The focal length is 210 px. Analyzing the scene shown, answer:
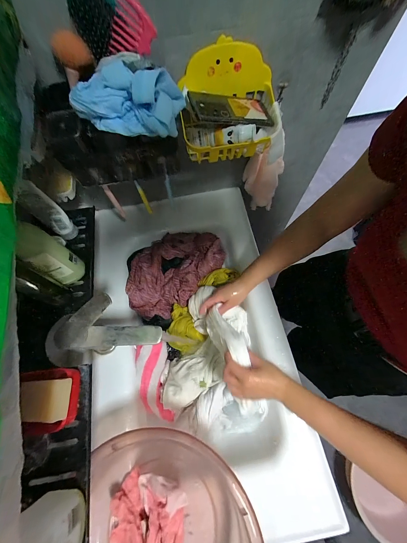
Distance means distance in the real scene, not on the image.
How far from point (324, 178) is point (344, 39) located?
32.6 centimetres

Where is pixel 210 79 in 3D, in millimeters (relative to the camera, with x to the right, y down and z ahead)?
(13, -363, 404)

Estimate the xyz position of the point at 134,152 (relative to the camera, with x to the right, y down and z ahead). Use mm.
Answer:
(-125, -214, 384)

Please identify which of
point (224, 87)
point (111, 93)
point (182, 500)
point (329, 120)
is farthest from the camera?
point (329, 120)

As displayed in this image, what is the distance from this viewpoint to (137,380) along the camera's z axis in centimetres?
51.8

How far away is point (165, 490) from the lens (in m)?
0.38

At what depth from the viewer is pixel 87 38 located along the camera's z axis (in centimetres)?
31.2

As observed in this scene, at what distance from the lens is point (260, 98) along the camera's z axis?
452 mm

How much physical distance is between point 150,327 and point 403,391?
2.202ft

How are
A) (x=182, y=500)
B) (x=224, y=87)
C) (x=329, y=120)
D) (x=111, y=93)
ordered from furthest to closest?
(x=329, y=120), (x=224, y=87), (x=182, y=500), (x=111, y=93)

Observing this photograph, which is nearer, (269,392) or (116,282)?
(269,392)

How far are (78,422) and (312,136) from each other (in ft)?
2.67

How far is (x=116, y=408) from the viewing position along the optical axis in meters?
0.48

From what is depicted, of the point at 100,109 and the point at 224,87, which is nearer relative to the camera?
the point at 100,109

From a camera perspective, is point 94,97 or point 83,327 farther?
point 83,327

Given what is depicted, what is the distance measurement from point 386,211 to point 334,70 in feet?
1.05

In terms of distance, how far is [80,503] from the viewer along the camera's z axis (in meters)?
0.29

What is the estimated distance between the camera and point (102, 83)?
29.0cm

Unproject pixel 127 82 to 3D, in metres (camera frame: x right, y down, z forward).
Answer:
(-0.102, -0.256, 0.290)

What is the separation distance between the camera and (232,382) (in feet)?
1.32

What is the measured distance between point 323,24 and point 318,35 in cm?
1.4

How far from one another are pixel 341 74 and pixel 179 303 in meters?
0.62

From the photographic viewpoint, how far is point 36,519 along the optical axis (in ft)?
0.81
